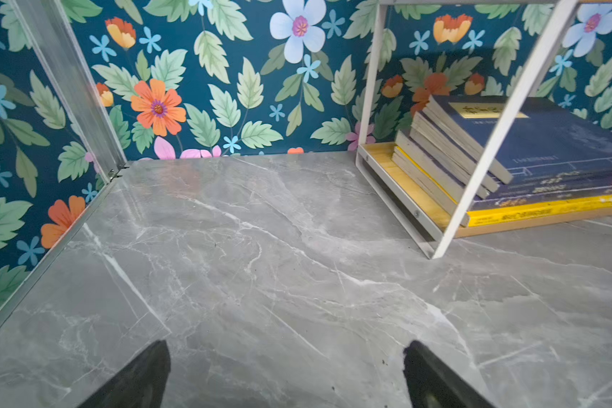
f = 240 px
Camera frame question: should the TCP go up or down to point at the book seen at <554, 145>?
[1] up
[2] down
1

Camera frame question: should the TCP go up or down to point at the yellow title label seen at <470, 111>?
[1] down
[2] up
2

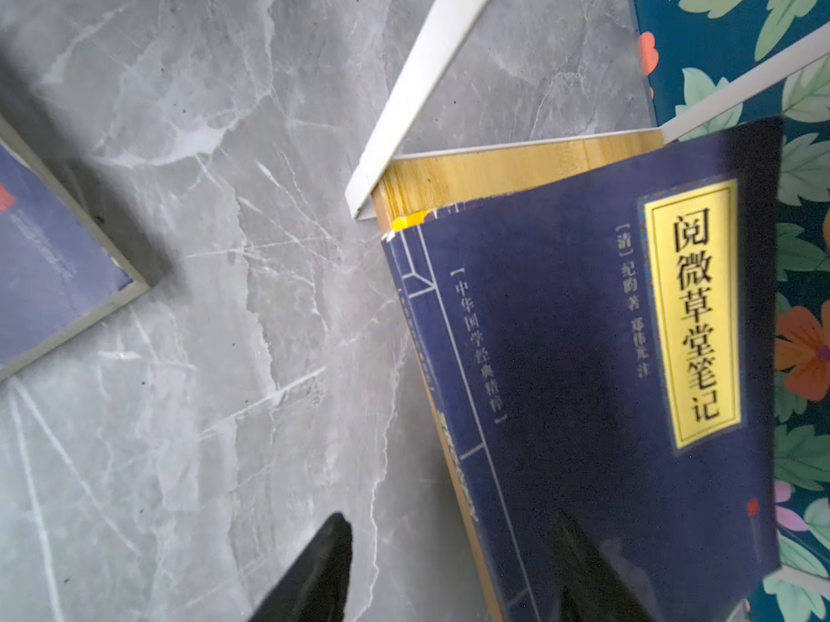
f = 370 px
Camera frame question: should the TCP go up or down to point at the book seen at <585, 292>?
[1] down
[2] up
2

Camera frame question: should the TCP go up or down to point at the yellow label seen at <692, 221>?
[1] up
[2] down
1

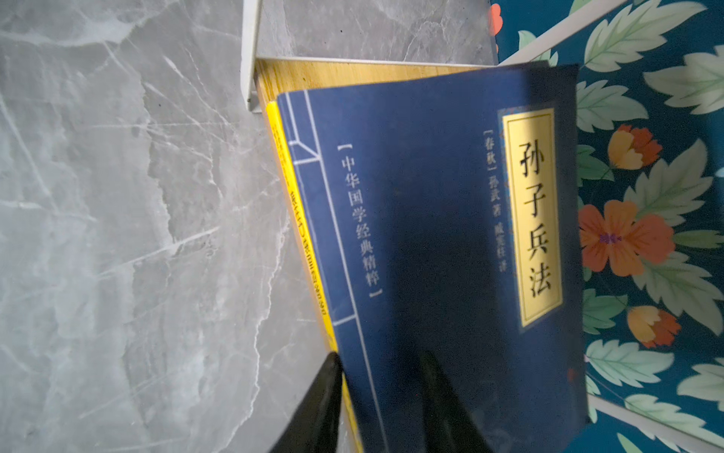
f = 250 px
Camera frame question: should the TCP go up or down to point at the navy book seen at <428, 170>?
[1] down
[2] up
2

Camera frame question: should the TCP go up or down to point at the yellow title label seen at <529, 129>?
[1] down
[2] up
2

